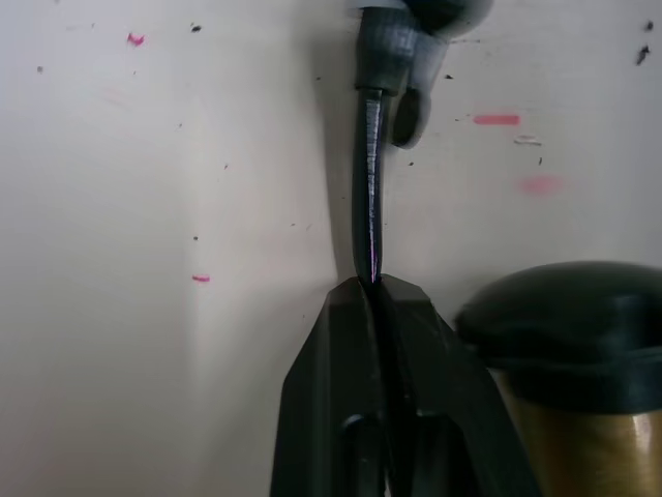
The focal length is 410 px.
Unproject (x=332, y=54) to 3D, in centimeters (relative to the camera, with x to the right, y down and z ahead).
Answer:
(0.0, -4.9, 10.3)

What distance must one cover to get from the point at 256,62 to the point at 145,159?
0.126ft

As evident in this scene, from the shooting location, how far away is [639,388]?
6.6cm

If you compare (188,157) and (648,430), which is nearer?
(648,430)

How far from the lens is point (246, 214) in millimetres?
104

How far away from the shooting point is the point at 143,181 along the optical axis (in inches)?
4.15

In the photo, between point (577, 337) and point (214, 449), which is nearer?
point (577, 337)

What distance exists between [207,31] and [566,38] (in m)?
0.093

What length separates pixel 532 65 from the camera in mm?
103

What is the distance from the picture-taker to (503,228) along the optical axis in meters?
0.102

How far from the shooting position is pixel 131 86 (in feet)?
0.349

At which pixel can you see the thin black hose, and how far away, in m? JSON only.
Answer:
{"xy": [370, 185], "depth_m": 0.092}

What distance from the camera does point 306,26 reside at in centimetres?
10.3

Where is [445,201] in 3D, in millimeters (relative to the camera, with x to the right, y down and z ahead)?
(29, -11, 103)

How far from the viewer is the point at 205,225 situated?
0.104 metres

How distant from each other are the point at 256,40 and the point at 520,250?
3.40 inches

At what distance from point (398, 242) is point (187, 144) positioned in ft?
0.197
